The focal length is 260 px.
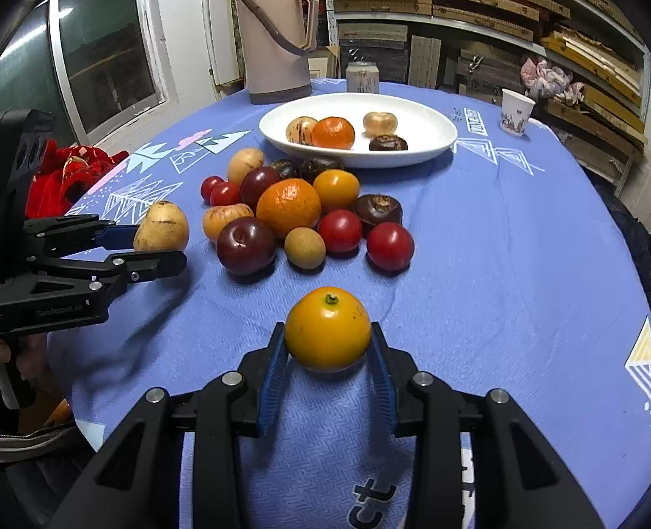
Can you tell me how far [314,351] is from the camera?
95mm

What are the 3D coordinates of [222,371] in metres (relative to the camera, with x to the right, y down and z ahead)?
(-0.059, 0.061, 0.132)

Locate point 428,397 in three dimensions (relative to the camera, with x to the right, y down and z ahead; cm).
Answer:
(3.0, 3.9, 6.5)

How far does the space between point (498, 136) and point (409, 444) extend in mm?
477

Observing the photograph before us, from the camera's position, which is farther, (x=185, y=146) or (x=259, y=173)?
(x=185, y=146)

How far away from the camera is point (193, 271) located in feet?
0.60

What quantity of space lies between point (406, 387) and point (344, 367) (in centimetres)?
3.3

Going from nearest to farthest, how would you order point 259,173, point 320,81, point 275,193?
point 275,193 → point 259,173 → point 320,81

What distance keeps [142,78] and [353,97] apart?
1411mm

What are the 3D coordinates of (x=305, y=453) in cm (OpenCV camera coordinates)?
(-1.0, 9.0, 10.0)

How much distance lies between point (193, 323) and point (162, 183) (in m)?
0.25

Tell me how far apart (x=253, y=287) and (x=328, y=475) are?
0.13 m

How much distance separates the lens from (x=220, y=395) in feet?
0.22

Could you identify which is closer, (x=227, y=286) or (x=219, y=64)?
(x=227, y=286)

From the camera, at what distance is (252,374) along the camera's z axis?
8.0 centimetres

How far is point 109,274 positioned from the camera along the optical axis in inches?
4.03

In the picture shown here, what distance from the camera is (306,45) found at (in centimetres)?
42.9

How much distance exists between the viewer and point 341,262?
181 millimetres

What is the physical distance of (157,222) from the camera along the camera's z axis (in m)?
0.14

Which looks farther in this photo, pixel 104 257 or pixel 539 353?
pixel 104 257

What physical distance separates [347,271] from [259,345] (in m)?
0.07

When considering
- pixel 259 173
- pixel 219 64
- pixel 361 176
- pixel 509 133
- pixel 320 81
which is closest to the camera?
pixel 259 173

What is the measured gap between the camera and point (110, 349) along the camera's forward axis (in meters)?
0.14
